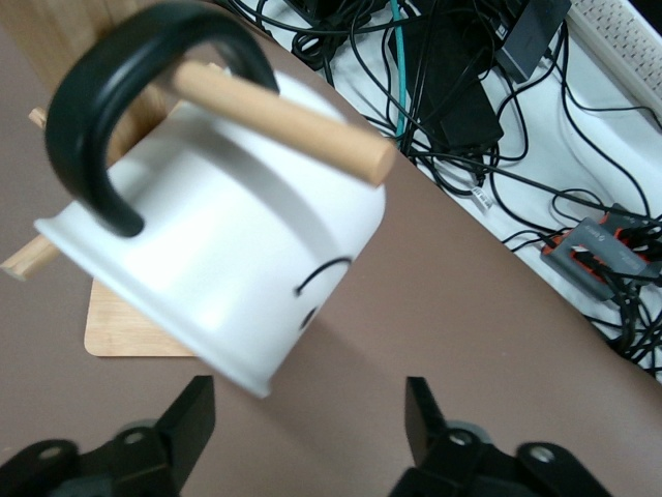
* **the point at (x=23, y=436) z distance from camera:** 12.8 in
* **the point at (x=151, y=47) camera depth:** 3.3 in
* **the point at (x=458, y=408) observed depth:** 16.5 in
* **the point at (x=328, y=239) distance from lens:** 4.9 in
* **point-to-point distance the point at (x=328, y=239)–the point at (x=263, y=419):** 11.8 in
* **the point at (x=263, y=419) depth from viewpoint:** 14.6 in
